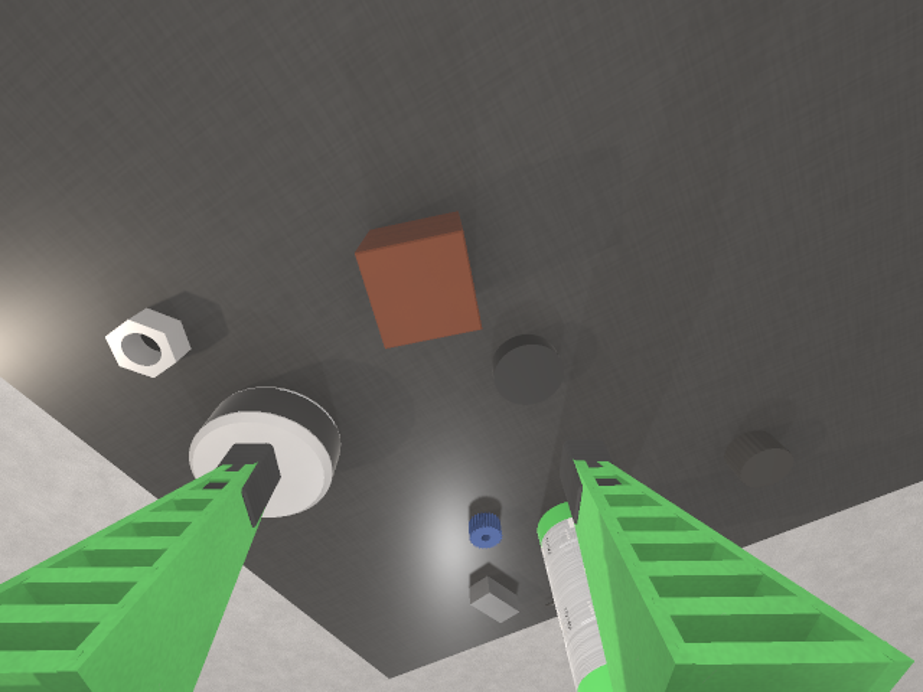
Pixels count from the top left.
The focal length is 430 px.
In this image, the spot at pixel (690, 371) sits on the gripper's right.
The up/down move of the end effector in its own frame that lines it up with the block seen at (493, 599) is 282 millimetres down.
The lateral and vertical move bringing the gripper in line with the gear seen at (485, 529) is 29 millimetres to the right and 199 millimetres down.
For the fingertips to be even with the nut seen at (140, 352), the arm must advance 143 millimetres.
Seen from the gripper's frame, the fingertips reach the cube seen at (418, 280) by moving 8 millimetres to the left, 11 millimetres up and 108 millimetres forward.
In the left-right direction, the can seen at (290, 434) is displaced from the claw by 88 millimetres to the left.
